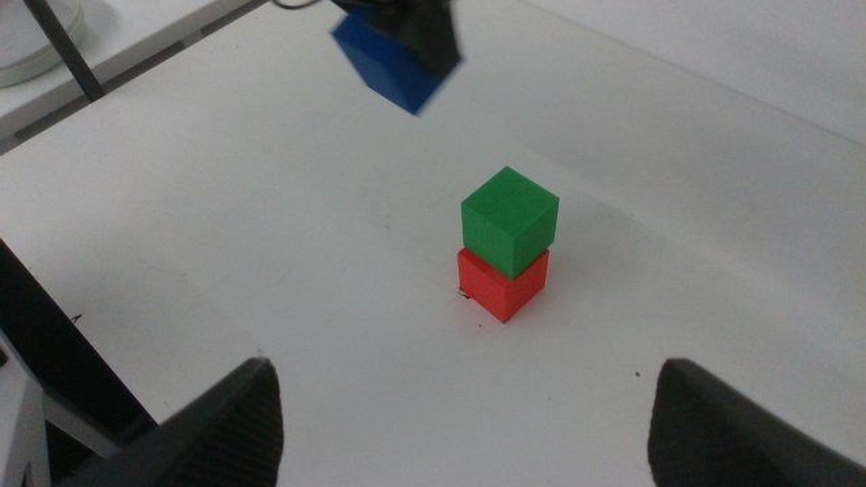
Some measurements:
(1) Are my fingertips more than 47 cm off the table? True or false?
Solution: false
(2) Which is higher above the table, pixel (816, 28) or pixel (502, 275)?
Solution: pixel (816, 28)
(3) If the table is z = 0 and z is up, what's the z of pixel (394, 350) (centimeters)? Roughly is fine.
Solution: 0
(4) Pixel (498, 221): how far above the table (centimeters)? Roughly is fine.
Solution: 11
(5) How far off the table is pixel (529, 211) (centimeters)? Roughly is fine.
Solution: 11
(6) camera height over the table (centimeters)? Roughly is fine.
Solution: 42
